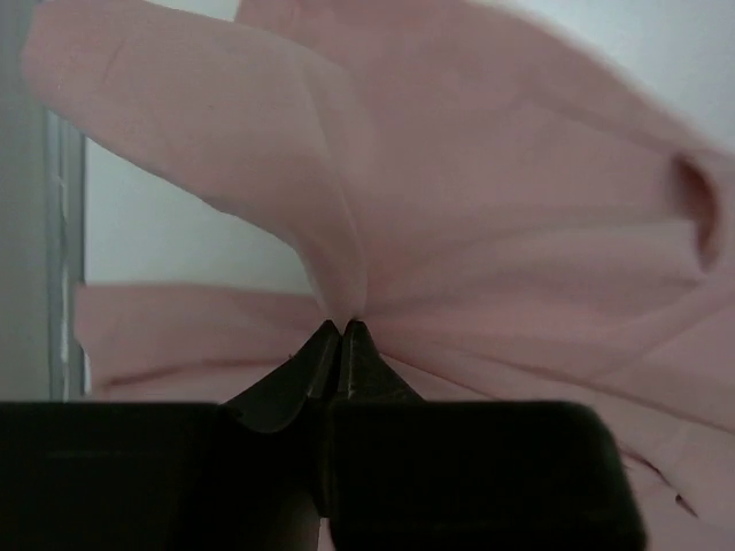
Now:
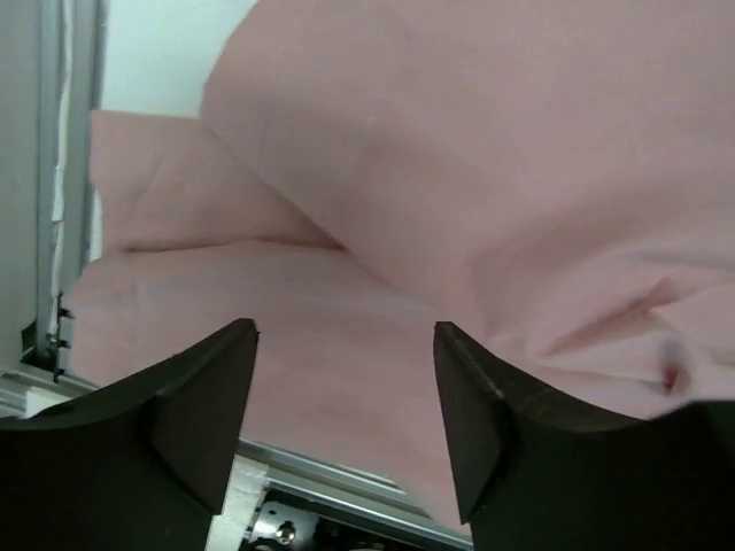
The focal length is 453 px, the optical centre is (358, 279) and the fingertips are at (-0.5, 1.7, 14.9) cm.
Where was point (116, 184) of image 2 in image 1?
[96, 335]
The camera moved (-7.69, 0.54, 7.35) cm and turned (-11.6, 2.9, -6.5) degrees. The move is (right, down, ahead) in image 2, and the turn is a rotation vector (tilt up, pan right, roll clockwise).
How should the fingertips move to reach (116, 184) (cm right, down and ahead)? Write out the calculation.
Match in image 1: (96, 335)
Lens distortion: small
Corrected for the turn = (96, 335) rotated by (11.6, -2.9, 6.5) degrees = (64, 211)
Disparity in x = 64 - 116 = -52 px
Pixels from centre = 64 - 358 = -294 px
Depth = (focal length × move right - pixels from centre × move ahead) / disparity = (453 × (-7.69) - (-294) × 7.35) / (-52) = (-3483.57 - (-2160.9)) / (-52) = -1322.67 / (-52) = 25.4 cm
Right of the camera ≈ -13.8 cm
Down from the camera ≈ -5.4 cm
From the fingertips = (right, down, depth) - fingertips = (-13.8, -5.4, 25.4) - (-0.5, 1.7, 14.9) = (-13.3, -7.1, 10.5) cm
Between the fingers? no
